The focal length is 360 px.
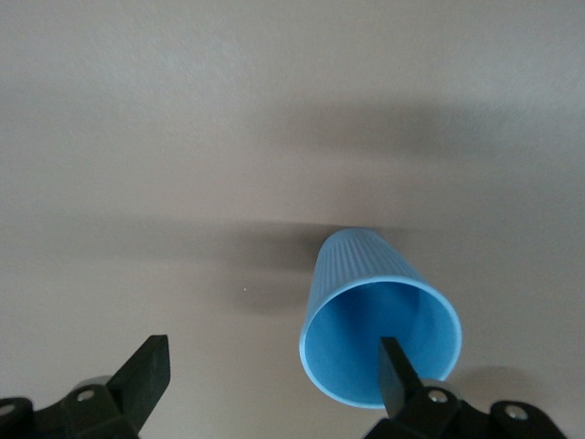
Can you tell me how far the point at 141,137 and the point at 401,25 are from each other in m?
0.190

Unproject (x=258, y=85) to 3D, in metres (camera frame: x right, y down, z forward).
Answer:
(-0.025, -0.092, 0.237)

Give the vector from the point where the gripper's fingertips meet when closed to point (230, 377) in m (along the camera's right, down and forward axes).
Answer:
(-0.048, 0.076, 0.154)

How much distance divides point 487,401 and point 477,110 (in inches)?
10.29

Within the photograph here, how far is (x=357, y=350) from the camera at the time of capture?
22.7cm

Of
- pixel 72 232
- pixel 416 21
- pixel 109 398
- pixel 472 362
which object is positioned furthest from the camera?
pixel 472 362

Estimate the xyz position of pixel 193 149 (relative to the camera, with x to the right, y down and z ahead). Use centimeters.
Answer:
(-7.3, -5.3, 25.2)

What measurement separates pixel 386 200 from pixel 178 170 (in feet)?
0.503

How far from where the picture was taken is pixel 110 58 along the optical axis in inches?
9.16

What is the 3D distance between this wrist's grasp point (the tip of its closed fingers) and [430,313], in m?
0.105

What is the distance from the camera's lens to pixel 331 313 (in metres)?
0.256

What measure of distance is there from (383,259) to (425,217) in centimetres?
8.8

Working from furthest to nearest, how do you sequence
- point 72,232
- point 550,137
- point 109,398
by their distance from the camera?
point 72,232 → point 550,137 → point 109,398

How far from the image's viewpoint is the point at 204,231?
272 mm

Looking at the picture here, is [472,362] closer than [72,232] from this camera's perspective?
No

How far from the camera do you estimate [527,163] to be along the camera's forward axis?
251 millimetres

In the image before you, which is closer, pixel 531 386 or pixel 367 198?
pixel 367 198

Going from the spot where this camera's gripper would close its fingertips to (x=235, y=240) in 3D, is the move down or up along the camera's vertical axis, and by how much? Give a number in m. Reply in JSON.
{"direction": "up", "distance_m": 0.049}

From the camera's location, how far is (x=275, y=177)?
25.8 centimetres

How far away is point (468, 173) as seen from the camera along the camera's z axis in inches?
10.01

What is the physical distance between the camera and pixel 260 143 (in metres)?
0.249

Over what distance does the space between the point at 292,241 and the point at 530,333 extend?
21.8cm

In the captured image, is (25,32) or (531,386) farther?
(531,386)

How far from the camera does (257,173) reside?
25.6 cm

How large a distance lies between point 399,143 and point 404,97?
0.030 metres

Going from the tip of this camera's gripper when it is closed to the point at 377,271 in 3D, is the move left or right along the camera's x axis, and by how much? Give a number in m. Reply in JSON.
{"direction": "right", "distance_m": 0.051}

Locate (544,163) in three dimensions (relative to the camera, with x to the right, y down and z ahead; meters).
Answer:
(0.178, -0.043, 0.251)
